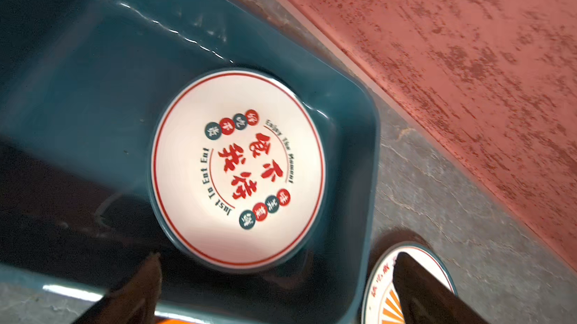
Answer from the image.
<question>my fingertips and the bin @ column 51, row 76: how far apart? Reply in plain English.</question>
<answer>The Euclidean distance from the gripper fingertips to the bin @ column 51, row 76 is 26.0 cm.</answer>
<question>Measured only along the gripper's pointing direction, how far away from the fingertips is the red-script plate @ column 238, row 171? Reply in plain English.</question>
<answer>In the pointing direction, the distance still to close between the jaws and the red-script plate @ column 238, row 171 is 15.6 cm.</answer>
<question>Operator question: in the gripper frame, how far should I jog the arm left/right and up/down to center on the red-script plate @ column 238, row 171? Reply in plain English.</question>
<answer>To line the gripper up with the red-script plate @ column 238, row 171 in its own frame, it should move 4.1 cm to the left and 6.6 cm down.</answer>
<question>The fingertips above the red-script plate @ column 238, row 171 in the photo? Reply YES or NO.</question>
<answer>NO.</answer>
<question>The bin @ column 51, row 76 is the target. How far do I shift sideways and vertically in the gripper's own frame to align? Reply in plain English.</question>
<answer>To center the bin @ column 51, row 76 on the tool axis, the gripper moves 20.5 cm to the left and 3.3 cm up.</answer>
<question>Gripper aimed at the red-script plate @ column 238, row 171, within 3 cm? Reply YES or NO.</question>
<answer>NO</answer>
